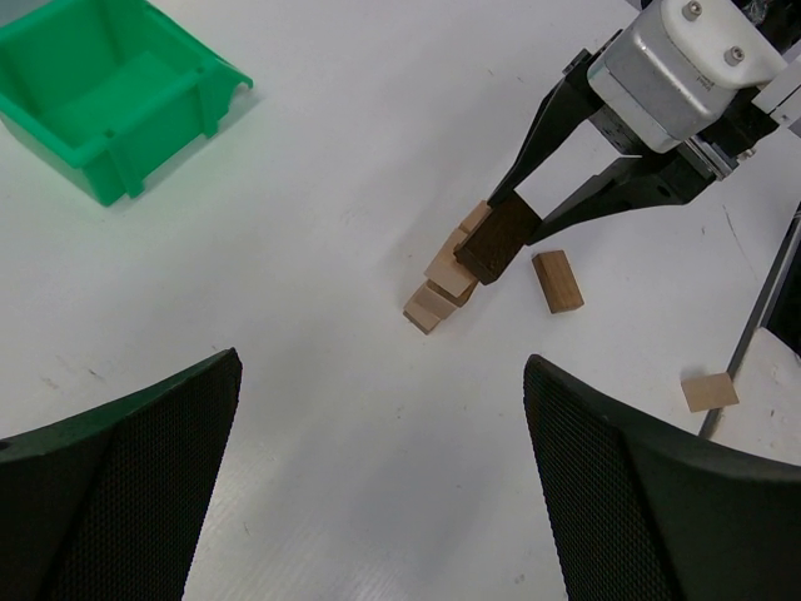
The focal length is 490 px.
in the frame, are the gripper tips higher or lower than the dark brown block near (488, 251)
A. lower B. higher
A

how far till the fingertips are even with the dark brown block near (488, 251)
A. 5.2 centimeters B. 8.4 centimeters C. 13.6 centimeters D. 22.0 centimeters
C

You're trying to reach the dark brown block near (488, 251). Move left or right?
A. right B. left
A

